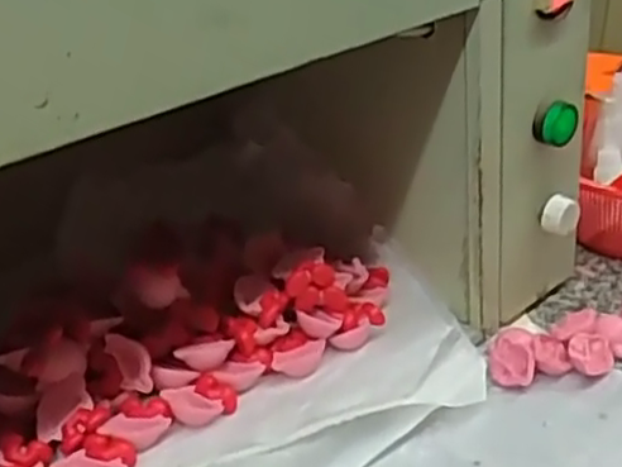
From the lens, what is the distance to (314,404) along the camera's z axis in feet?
1.60

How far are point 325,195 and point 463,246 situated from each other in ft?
0.41

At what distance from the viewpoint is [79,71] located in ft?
1.01

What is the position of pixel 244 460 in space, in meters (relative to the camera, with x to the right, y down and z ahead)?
(-0.036, 0.122, 0.463)

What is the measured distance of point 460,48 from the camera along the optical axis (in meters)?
0.47

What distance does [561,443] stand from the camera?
48.7 centimetres

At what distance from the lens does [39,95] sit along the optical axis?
30.2cm

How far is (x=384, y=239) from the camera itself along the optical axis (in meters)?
0.59

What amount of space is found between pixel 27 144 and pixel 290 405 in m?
0.25

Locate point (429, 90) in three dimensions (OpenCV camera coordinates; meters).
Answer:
(0.074, -0.089, 0.515)

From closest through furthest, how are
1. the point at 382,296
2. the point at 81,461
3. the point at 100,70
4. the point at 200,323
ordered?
1. the point at 100,70
2. the point at 81,461
3. the point at 200,323
4. the point at 382,296

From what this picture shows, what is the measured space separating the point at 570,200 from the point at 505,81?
3.92 inches

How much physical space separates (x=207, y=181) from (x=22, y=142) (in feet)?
1.12

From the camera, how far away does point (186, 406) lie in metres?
0.49

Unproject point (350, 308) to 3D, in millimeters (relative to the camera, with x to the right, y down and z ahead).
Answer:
(26, 47, 537)

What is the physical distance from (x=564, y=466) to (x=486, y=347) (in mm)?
107

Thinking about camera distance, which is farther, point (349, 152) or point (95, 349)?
point (349, 152)

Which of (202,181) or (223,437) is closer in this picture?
(223,437)

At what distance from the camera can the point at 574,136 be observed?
0.53 meters

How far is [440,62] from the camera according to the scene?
490 mm

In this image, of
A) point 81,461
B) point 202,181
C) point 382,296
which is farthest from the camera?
point 202,181

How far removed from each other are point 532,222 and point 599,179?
11.4 cm

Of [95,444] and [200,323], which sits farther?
[200,323]
